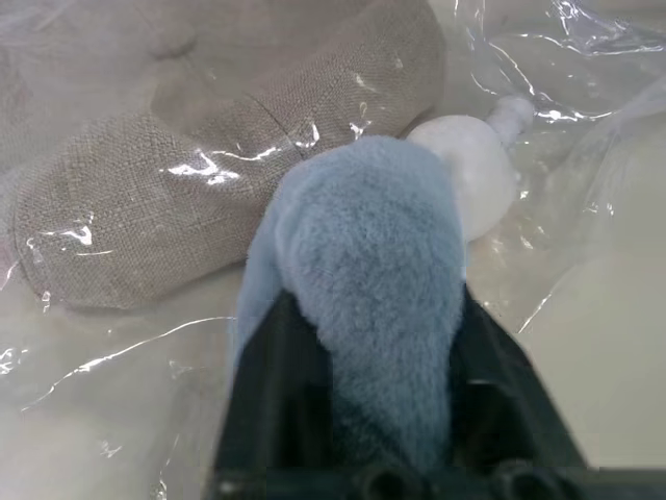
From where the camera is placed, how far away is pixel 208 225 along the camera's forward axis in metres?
0.11

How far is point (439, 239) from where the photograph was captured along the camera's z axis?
68mm

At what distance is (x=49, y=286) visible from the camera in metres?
0.10

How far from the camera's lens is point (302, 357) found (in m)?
0.06

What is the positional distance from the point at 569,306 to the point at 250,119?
116 mm

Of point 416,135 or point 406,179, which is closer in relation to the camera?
point 406,179

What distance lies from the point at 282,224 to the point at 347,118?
0.06 meters

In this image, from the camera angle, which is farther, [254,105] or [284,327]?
[254,105]

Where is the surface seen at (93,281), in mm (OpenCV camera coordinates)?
(-63, 8, 107)

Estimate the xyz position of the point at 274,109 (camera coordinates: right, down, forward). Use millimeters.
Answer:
(-17, -41, 118)

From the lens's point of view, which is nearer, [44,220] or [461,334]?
[461,334]

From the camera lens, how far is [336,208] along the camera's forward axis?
6.8 cm

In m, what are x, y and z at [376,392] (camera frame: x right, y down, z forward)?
(0.007, 0.022, 0.064)

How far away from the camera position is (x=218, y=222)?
0.11 m

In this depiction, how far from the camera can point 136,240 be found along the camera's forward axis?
0.10 metres

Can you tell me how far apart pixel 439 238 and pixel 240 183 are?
0.202 feet

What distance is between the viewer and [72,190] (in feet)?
0.34

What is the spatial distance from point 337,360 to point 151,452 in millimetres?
75

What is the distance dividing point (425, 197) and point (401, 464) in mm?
43

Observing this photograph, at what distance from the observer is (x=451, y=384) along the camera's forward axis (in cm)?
6.1
